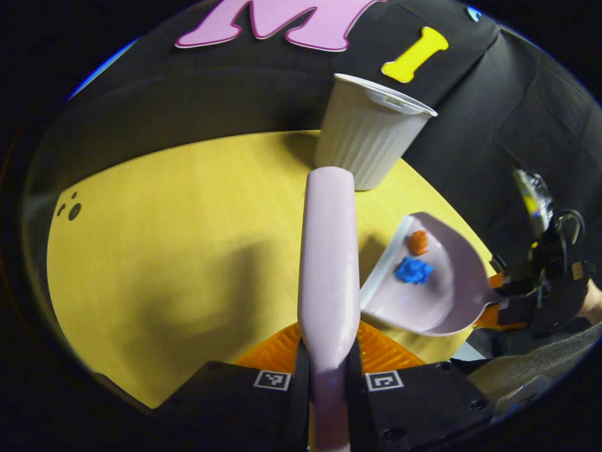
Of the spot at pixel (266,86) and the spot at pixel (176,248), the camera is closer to the spot at pixel (176,248).
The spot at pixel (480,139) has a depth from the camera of four hundred fifty-three millimetres.
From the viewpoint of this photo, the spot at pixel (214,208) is three hundred twenty millimetres away.
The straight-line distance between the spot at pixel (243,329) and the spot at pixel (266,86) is five hundred four millimetres.
